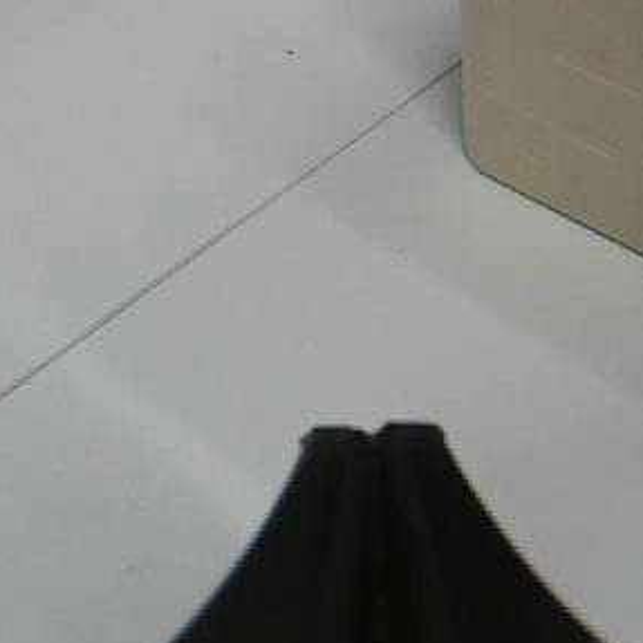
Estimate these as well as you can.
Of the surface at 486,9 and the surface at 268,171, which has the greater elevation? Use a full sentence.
Of the surface at 486,9 and the surface at 268,171, the surface at 486,9 is higher.

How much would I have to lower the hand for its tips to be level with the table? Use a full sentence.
To bring its tips level with the table, the hand must descend 36.9 cm.

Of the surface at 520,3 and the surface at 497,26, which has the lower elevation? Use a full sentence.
Of the surface at 520,3 and the surface at 497,26, the surface at 497,26 is lower.

